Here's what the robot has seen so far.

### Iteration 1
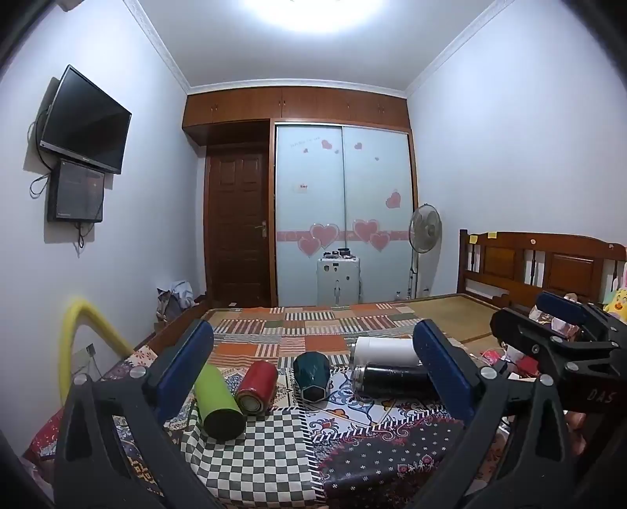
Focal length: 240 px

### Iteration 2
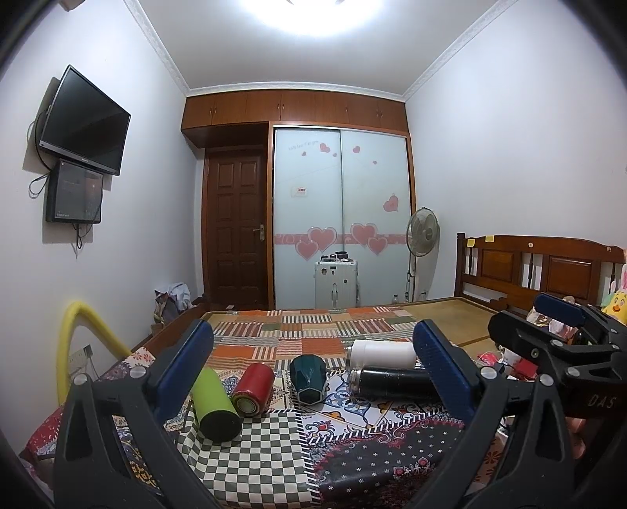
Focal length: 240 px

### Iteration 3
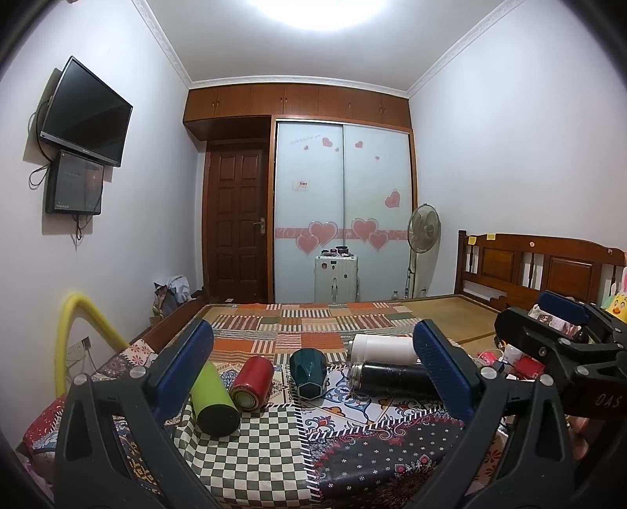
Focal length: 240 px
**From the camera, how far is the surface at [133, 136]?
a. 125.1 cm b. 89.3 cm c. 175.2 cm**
a. 125.1 cm

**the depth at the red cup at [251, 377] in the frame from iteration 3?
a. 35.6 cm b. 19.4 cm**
a. 35.6 cm

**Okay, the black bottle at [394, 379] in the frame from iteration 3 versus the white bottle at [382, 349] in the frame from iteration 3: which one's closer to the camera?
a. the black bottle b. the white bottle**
a. the black bottle

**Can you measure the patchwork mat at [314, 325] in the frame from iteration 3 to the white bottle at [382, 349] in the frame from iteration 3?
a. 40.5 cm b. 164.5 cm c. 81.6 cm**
c. 81.6 cm

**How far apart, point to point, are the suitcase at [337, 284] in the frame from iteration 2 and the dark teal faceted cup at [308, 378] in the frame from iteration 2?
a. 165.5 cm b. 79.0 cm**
a. 165.5 cm

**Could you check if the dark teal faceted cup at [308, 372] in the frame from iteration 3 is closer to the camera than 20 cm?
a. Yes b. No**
b. No

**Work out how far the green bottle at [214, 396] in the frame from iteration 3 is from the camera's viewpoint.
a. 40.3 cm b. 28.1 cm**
b. 28.1 cm

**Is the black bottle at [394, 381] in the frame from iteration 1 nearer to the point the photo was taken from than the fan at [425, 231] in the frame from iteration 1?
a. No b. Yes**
b. Yes

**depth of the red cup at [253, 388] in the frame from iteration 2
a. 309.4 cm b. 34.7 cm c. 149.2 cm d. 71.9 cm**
b. 34.7 cm

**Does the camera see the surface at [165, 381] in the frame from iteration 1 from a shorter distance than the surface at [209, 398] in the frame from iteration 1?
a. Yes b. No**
a. Yes

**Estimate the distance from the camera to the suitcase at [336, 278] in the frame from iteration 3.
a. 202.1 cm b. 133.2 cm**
a. 202.1 cm

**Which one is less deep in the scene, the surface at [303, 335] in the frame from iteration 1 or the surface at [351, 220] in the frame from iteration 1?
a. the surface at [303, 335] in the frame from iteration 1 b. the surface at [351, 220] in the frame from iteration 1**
a. the surface at [303, 335] in the frame from iteration 1

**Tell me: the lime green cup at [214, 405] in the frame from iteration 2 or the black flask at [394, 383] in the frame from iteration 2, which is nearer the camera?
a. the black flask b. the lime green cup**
b. the lime green cup

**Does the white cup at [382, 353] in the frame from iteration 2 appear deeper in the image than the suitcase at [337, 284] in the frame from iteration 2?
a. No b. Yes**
a. No

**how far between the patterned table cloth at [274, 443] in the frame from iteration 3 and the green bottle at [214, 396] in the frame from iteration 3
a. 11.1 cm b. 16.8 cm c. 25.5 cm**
a. 11.1 cm

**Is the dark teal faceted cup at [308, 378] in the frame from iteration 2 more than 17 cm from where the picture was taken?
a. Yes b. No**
a. Yes

